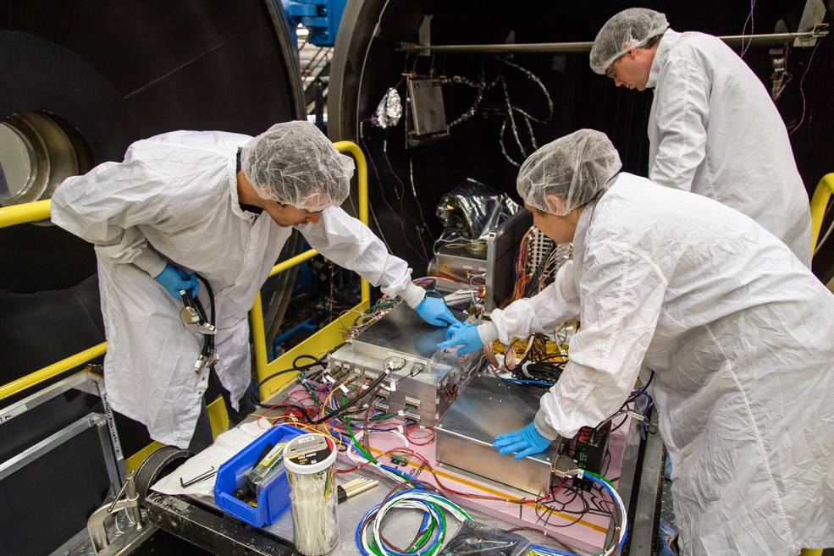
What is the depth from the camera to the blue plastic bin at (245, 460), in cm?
97.7
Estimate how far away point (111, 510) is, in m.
1.03
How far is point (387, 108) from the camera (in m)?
2.19
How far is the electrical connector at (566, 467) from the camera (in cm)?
108.2
